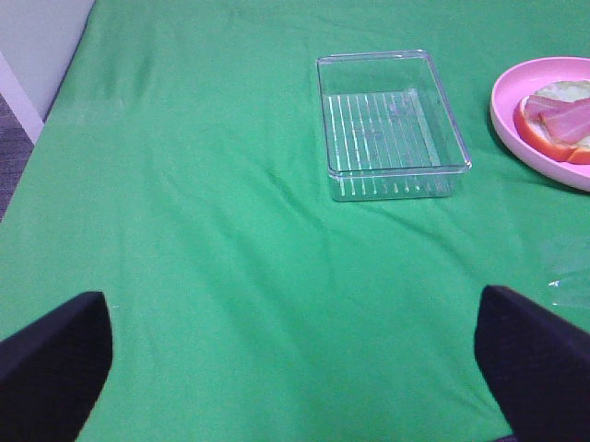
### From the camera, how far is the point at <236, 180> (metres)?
The depth of the point at <236, 180> is 0.479 metres.

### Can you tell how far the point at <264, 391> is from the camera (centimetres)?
Along the camera's viewing axis, the point at <264, 391> is 34.1 centimetres out.

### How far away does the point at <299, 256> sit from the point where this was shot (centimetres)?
The point at <299, 256> appears at a camera distance of 41.6 centimetres.

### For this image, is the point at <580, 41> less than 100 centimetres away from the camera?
Yes

